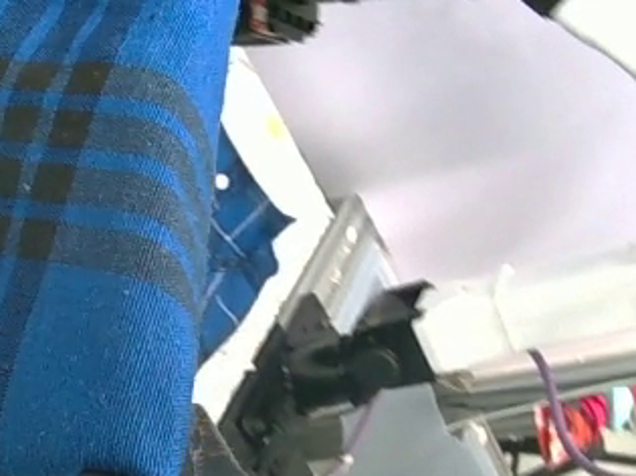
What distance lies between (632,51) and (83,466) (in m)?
0.475

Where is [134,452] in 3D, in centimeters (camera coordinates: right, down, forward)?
(-2.4, 2.9, 10.2)

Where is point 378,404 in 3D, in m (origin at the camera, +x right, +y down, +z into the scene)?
(0.064, 0.179, 0.862)

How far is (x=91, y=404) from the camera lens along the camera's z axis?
11.1 centimetres

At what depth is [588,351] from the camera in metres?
0.936

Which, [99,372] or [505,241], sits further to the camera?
[505,241]

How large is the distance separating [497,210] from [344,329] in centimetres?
22.1

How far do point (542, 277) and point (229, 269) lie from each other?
243mm

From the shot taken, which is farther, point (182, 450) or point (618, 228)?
point (618, 228)

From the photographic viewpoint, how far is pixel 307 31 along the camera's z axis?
1.928ft

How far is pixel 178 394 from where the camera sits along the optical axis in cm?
11.3

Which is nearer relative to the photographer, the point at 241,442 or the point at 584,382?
the point at 241,442

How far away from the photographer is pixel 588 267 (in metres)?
0.594

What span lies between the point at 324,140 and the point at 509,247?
0.241m

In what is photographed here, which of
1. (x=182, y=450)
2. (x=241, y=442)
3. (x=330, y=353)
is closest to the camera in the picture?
(x=182, y=450)

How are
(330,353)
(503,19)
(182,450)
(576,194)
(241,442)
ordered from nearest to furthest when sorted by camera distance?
(182,450)
(241,442)
(330,353)
(503,19)
(576,194)

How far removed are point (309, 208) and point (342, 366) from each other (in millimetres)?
234

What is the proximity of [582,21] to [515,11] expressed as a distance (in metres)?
0.308

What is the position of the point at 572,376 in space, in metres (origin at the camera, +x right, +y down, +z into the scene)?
(0.282, 0.157, 0.936)

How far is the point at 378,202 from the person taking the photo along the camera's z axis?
0.958 metres

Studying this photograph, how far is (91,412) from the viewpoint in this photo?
0.110m

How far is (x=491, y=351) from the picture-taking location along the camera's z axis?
627 millimetres

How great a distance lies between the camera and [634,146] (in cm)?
84.5
